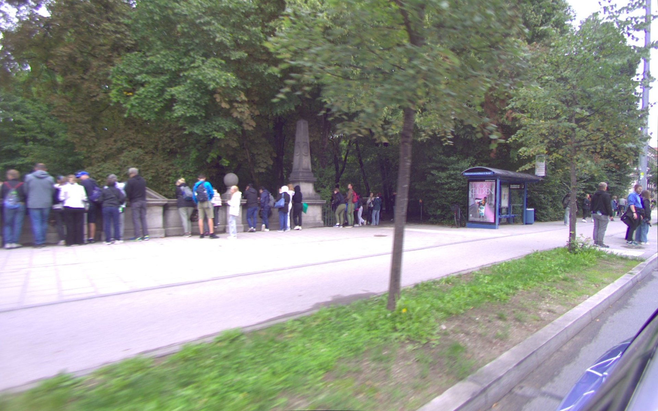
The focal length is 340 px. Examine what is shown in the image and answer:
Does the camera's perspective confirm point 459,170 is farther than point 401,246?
Yes

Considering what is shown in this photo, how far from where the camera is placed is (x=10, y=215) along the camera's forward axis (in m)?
7.53

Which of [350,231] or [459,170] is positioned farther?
[459,170]

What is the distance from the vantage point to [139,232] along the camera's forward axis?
30.9 feet

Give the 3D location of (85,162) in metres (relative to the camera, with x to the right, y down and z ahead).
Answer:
(-11.85, -1.88, 16.84)

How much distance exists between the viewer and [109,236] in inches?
332

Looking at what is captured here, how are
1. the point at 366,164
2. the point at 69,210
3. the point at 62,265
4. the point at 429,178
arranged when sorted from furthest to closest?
the point at 366,164 → the point at 429,178 → the point at 69,210 → the point at 62,265

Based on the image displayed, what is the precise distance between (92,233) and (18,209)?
150 cm

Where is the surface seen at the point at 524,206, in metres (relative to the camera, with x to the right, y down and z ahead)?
(12.45, 0.28, 21.15)

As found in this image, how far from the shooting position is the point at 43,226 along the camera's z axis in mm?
7895

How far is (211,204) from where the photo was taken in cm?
996

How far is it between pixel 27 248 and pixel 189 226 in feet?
12.0

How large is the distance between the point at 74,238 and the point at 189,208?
2847mm

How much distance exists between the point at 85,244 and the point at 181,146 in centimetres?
931

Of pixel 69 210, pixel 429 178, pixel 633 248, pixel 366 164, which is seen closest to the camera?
pixel 69 210

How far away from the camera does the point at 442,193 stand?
55.1 feet

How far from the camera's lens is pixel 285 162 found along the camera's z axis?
65.1 ft

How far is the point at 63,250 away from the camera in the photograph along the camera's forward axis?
734 centimetres

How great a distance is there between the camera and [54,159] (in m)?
32.9

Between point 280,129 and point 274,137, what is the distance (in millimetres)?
1359

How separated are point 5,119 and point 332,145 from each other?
3766cm

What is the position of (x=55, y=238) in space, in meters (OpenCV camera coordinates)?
(-6.60, 0.88, 8.34)

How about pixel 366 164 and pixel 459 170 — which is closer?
pixel 459 170
